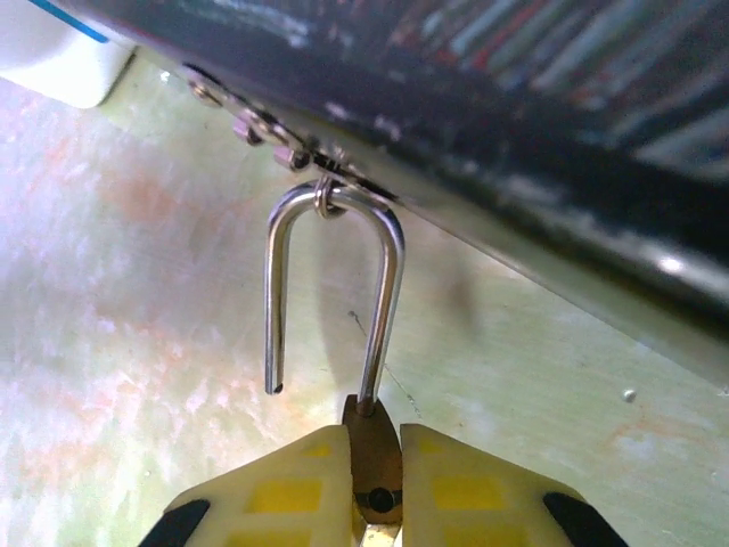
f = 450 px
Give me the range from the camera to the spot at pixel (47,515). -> about 20.8 centimeters
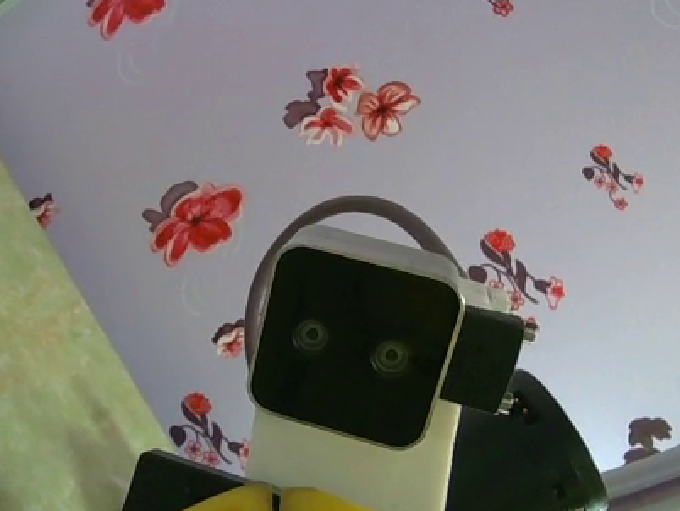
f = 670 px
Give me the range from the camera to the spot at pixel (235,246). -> about 74.0 centimeters
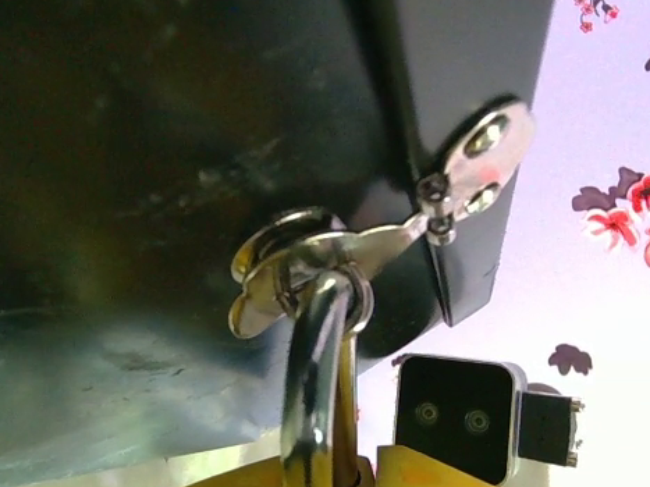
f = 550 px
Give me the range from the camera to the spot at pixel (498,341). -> about 57.6 centimeters
